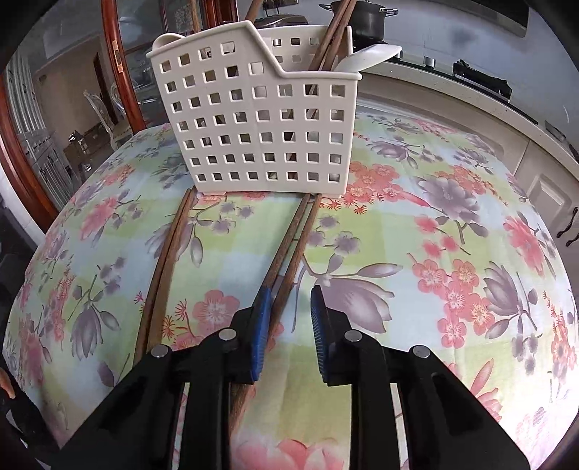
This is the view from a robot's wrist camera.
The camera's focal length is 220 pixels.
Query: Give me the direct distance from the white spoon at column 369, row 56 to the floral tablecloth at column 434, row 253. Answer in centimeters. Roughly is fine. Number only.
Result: 15
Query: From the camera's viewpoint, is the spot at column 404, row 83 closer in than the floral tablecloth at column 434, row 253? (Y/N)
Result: N
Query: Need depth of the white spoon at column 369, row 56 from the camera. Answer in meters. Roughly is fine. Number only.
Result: 0.10
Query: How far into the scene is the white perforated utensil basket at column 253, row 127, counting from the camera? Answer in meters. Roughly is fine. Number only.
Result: 0.15
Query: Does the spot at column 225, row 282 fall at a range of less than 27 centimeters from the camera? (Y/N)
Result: Y
